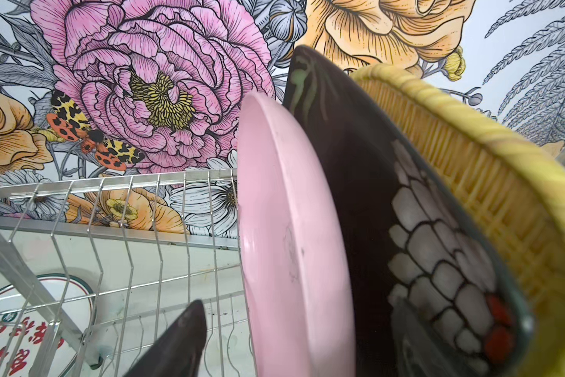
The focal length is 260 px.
Estimate the distance from the fingertips to the pink plate at (313,345).
[A] 8 cm [B] 4 cm [C] 2 cm [D] 16 cm
[C]
